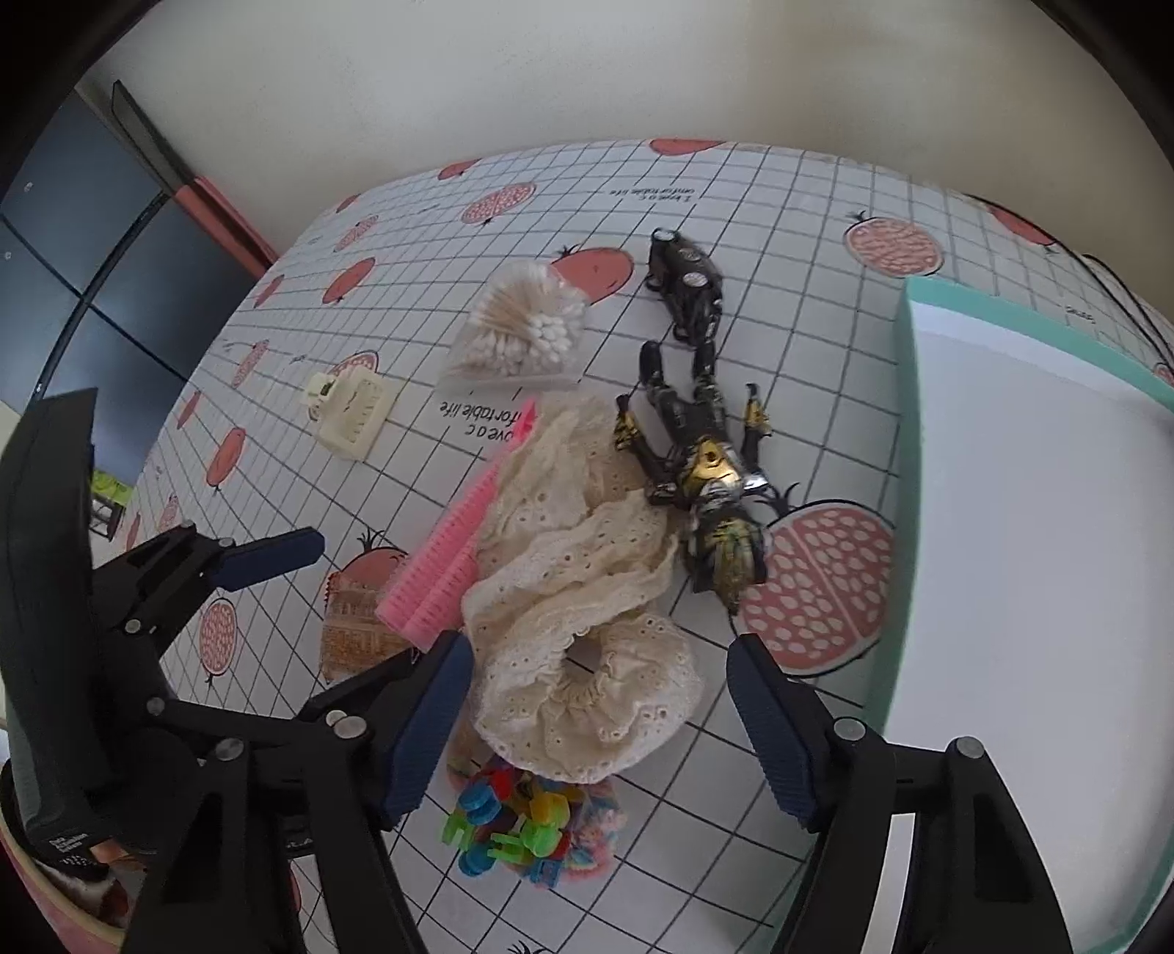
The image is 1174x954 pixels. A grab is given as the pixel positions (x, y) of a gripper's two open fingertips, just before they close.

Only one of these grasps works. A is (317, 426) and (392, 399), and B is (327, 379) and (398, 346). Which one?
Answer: A

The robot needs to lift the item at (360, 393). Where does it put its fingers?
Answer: [[318, 475], [385, 357]]

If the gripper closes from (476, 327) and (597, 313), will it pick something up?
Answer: Yes

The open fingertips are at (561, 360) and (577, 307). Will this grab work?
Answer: No

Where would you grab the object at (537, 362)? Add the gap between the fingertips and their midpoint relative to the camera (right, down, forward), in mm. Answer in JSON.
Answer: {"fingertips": [[504, 396], [572, 282]], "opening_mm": 85, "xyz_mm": [-29, -97, 225]}

